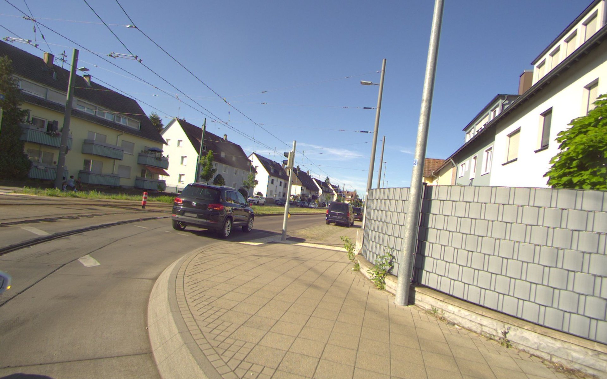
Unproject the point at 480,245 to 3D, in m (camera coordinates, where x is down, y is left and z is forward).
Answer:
(0.57, -2.18, 3.87)

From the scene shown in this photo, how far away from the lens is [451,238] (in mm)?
4182

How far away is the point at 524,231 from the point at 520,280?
529 millimetres

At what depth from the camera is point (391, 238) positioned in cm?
540

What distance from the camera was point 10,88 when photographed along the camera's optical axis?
21.0 metres

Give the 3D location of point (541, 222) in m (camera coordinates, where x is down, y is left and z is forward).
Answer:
(0.26, -2.58, 3.41)

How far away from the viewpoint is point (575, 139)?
4.92 metres

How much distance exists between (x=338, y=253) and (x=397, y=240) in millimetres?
4937

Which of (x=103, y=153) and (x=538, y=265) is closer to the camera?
(x=538, y=265)

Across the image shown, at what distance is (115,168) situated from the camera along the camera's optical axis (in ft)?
114

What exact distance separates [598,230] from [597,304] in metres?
0.68

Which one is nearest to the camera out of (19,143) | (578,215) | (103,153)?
(578,215)

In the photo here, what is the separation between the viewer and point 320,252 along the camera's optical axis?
9457 mm

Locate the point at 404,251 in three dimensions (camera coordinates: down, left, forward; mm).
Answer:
(748, -1432, 4489)

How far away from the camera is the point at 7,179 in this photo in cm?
2099

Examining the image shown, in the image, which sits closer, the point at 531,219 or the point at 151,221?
the point at 531,219

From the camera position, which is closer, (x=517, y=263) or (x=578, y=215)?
(x=578, y=215)

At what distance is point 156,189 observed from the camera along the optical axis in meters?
39.4

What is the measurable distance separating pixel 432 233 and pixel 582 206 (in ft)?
5.56

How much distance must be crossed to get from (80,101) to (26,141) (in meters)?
7.29

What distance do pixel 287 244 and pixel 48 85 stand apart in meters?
32.1

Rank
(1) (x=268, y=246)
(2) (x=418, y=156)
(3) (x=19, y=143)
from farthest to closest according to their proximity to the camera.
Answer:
(3) (x=19, y=143) → (1) (x=268, y=246) → (2) (x=418, y=156)

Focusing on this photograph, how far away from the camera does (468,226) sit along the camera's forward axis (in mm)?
4028
